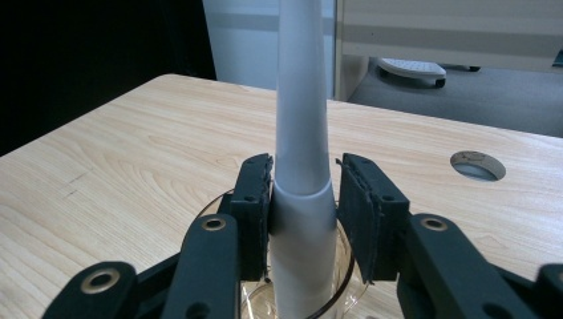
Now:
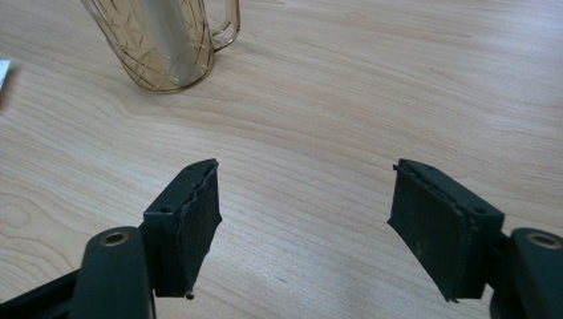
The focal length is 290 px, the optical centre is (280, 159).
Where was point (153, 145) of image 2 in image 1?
out of view
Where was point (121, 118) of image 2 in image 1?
out of view
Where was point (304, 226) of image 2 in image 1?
out of view
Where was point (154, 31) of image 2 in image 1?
out of view
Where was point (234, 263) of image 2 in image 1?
out of view
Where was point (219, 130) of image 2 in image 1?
out of view
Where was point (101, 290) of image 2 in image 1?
on the gripper
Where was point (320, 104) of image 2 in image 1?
out of view
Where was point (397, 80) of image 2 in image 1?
out of view
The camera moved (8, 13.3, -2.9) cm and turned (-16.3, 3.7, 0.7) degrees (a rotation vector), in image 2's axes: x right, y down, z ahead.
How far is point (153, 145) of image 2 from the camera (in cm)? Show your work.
In image 1: out of view, so can't triangulate
Depth by eye ≈ 19.7 cm
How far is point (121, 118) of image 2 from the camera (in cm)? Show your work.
In image 1: out of view, so can't triangulate
Depth by eye ≈ 21.3 cm
